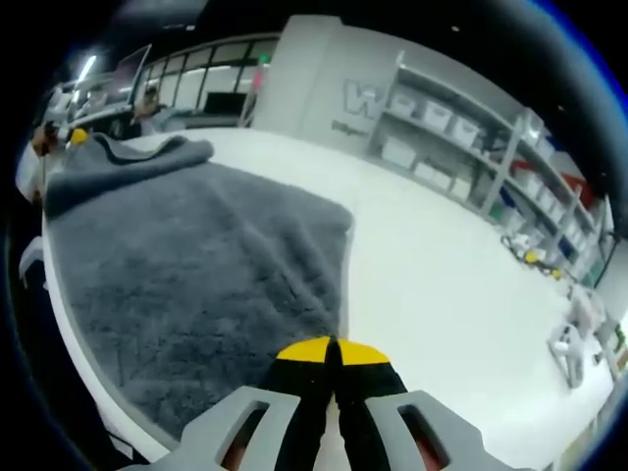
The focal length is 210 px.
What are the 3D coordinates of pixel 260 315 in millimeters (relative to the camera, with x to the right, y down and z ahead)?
(-39, 42, 115)

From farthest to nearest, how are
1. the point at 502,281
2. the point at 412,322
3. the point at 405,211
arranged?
1. the point at 405,211
2. the point at 502,281
3. the point at 412,322

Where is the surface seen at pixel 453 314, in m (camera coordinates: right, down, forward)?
(0.130, 0.071, 0.176)

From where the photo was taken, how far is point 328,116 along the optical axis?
7.944 ft

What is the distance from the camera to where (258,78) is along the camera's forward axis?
2.031 metres

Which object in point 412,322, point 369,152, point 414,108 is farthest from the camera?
point 369,152

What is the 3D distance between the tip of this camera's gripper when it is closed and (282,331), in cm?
4.0

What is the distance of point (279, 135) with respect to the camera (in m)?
0.967

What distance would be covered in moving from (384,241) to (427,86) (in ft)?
8.374

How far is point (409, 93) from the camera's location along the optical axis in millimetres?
1998

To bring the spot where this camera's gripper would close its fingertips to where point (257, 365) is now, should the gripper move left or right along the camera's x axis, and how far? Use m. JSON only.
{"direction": "left", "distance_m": 0.048}

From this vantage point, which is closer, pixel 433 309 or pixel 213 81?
pixel 433 309

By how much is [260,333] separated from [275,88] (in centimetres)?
308.7

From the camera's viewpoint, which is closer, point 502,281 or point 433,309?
point 433,309

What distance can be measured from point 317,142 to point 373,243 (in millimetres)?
2757

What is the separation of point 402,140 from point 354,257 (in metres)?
2.720

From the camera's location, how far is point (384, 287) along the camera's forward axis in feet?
0.603

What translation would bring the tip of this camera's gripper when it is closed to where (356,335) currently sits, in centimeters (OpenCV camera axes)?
(0.9, 0.5, 0.0)

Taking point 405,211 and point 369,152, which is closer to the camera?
point 405,211

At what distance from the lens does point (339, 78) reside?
214.8cm

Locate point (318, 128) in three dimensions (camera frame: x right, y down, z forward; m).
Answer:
(-0.109, -1.581, 2.521)

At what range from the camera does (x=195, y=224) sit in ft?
0.532

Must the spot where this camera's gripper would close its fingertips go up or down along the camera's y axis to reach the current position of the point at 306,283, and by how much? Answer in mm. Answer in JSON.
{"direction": "up", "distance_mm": 28}

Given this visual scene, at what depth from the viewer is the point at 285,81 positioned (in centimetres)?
213.6

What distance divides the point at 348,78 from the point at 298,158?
8.351 feet

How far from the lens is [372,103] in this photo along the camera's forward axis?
222.1 cm

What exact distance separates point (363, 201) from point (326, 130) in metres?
2.588
